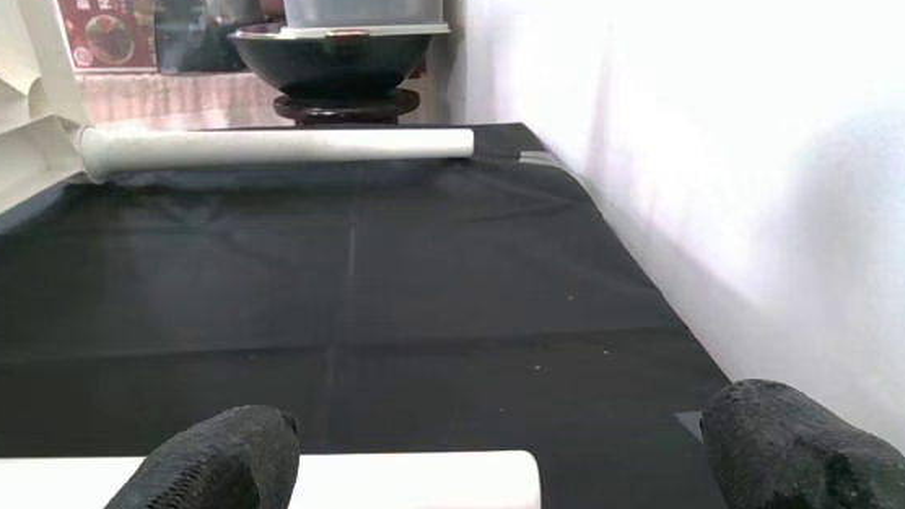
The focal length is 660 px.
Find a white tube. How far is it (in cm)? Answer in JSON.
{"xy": [109, 150], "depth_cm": 61.2}
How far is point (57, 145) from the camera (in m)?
0.58
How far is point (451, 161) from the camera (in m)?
0.72
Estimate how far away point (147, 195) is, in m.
0.62
